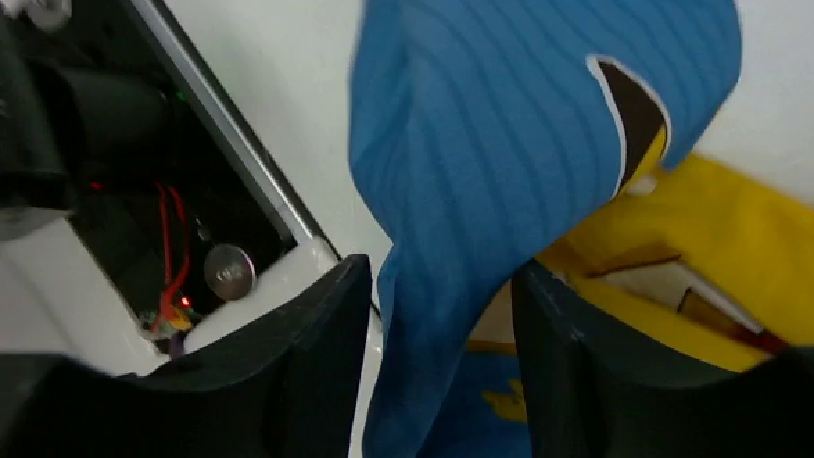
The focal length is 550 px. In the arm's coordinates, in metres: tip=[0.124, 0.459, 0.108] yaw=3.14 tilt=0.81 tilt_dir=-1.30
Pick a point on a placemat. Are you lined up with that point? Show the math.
Placemat: pixel (526, 68)
Where the gripper would land, going straight down: (439, 267)
Gap right in the image ≈ 0.021 m
Gap up in the image ≈ 0.055 m
Image right, in the arm's axes = (cos(yaw), sin(yaw)) = (cos(3.14), sin(3.14)) = (-1.000, 0.002)
Image up, in the arm's axes = (-sin(yaw), cos(yaw)) = (-0.002, -1.000)
Move = gap right × image right + gap up × image up = 0.021 × (-1.000, 0.002) + 0.055 × (-0.002, -1.000) = (-0.021, -0.055) m
Goal = tip + move = (0.124, 0.459) + (-0.021, -0.055) = (0.103, 0.404) m
Length of the move = √((-0.021)² + (-0.055)²) = 0.059 m
Lined up (within 0.02 m)? 0.059 ≥ 0.02, so no
